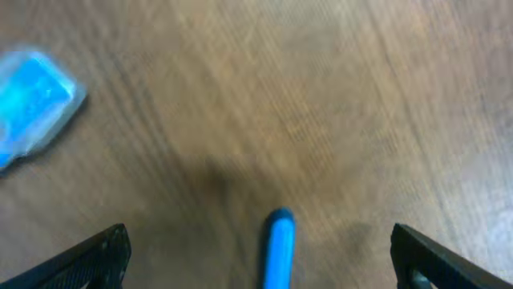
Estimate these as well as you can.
the slim blue handle seen at <282, 225> L-R distance from jaws - right: 0.012 m
TCP to the slim blue handle seen at <282, 225> along tool axis - 0.013 m
